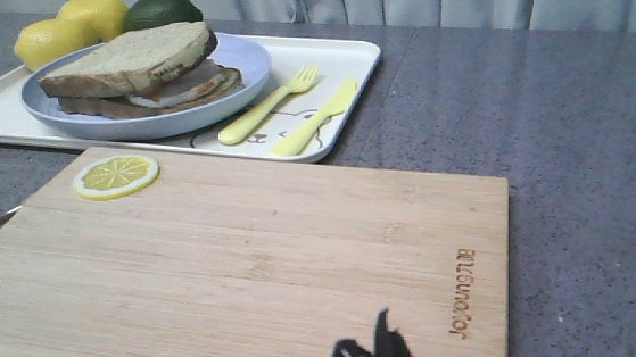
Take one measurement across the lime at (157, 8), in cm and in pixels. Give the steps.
Actual size ~ 7.2 cm
Edges: (127, 13), (192, 4)
Apparent size = sqrt((192 - 127)**2 + (13 - 4)**2) = 66 px
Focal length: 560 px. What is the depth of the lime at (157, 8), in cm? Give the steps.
Distance from the camera = focal length * actual size / apparent size = 560 * 7.2 / 66 = 61.1 cm
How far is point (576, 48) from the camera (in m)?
0.637
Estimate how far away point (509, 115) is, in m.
0.511
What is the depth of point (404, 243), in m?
0.341
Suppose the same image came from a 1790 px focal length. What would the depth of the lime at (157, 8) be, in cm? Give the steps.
Distance from the camera = focal length * actual size / apparent size = 1790 * 7.2 / 66 = 195.3 cm
